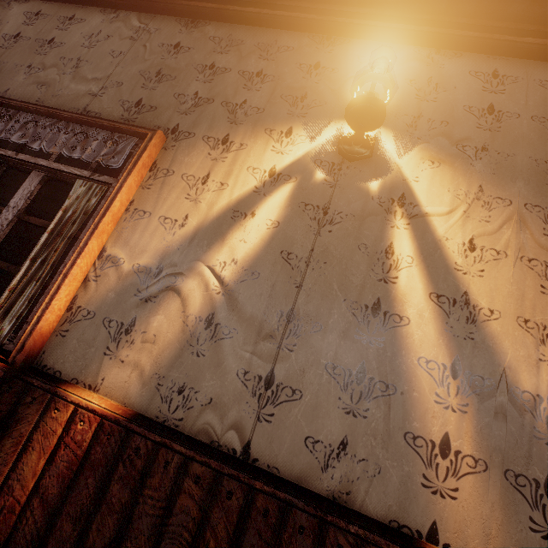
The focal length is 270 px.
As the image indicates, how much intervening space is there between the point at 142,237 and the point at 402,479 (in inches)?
70.7

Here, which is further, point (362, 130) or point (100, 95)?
point (100, 95)

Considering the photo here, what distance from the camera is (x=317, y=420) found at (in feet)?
4.10

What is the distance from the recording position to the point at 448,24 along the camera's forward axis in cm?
196

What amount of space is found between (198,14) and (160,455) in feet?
10.6

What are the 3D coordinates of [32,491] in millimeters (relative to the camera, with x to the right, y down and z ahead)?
(-1075, 965, 1218)

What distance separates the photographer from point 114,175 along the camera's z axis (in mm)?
3869

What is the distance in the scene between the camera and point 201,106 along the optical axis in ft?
6.57

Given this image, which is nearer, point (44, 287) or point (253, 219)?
point (253, 219)

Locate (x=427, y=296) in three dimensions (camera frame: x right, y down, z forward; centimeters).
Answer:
(78, 12, 140)

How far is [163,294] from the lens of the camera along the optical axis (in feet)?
5.00

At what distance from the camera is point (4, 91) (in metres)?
2.26

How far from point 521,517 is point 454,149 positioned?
6.01 ft

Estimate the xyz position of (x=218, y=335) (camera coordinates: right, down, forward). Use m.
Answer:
(-0.29, 0.32, 1.42)

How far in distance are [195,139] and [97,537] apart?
2.18m

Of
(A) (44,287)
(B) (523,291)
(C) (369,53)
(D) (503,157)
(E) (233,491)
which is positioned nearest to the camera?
(E) (233,491)

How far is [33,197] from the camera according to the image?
190 centimetres

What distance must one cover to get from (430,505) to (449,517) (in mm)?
75

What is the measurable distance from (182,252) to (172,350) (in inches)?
22.0

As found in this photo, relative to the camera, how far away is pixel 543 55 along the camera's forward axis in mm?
1836

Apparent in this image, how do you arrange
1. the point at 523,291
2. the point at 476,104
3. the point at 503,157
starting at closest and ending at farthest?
the point at 523,291, the point at 503,157, the point at 476,104

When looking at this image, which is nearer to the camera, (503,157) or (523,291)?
(523,291)

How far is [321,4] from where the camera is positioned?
2141 millimetres
